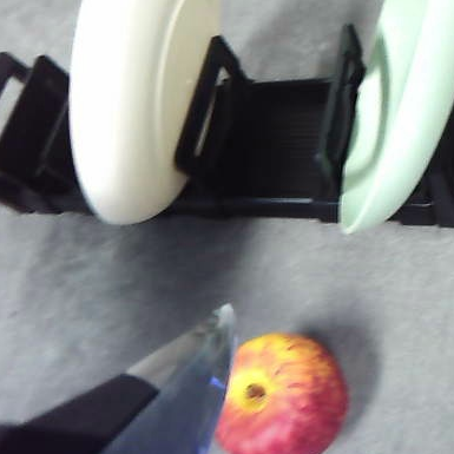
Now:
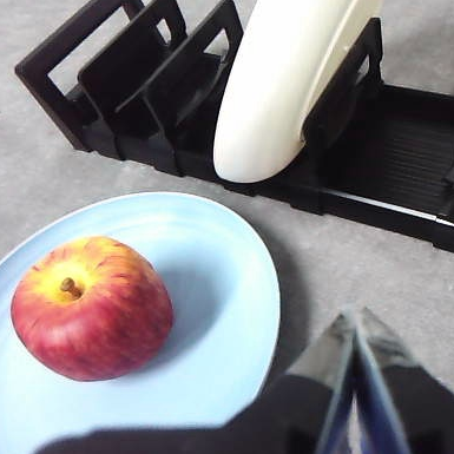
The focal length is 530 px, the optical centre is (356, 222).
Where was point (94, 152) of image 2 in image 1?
[36, 212]
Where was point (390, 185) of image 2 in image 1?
[277, 176]
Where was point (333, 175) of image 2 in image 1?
[226, 182]
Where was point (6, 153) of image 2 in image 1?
out of view
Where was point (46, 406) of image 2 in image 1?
hidden
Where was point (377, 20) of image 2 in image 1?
[219, 38]
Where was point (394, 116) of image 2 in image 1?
[270, 108]
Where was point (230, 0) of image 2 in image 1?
hidden
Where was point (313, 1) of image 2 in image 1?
[114, 88]
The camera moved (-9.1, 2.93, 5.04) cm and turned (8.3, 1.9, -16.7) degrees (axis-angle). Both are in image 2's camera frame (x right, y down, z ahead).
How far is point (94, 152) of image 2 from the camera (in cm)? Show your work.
In image 1: (36, 212)
Lens distortion: small
Without the rotation = (36, 212) rotated by (-8.3, -1.9, 16.7) degrees = (19, 193)
Disparity in x = 19 - 94 = -75 px
Pixels from centre = 19 - 356 = -337 px
Depth = (focal length * move right - pixels from centre * move ahead) / disparity = (530 * (-9.1) - (-337) * 5.04) / (-75) = (-4823 - (-1698.48)) / (-75) = -3124.52 / (-75) = 41.7 cm
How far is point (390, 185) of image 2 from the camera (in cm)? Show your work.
In image 1: (277, 176)
Lens distortion: small
Without the rotation = (277, 176) rotated by (-8.3, -1.9, 16.7) degrees = (265, 228)
Disparity in x = 265 - 390 = -125 px
Pixels from centre = 265 - 356 = -91 px
Depth = (focal length * move right - pixels from centre * move ahead) / disparity = (530 * (-9.1) - (-91) * 5.04) / (-125) = (-4823 - (-458.64)) / (-125) = -4364.36 / (-125) = 34.9 cm
